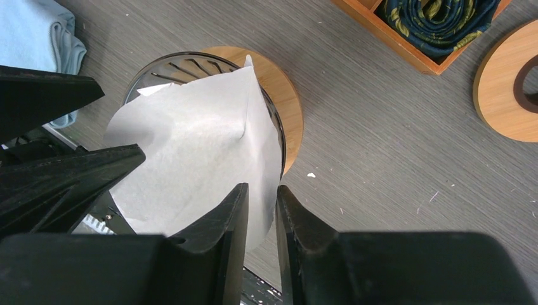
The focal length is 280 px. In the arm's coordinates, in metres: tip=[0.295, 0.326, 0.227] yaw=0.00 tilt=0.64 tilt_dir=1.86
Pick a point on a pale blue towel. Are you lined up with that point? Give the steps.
Pale blue towel: at (42, 47)
Spot straight below the gripper: (260, 189)
Gap right in the image ≈ -0.300 m
Gap up in the image ≈ 0.095 m
Image right, in the arm's axes = (cos(yaw), sin(yaw)) = (cos(0.00), sin(0.00)) = (1.000, 0.000)
Image up, in the arm's axes = (-sin(yaw), cos(yaw)) = (0.000, 1.000)
Move = gap right × image right + gap up × image up = -0.300 × (1.000, 0.000) + 0.095 × (0.000, 1.000) = (-0.300, 0.095) m
New position = tip + move = (0.295, 0.326) + (-0.300, 0.095) = (-0.005, 0.421) m
Distance to move = √((-0.300)² + 0.095²) = 0.315 m
Lined up (within 0.02 m)? 0.315 ≥ 0.02, so no
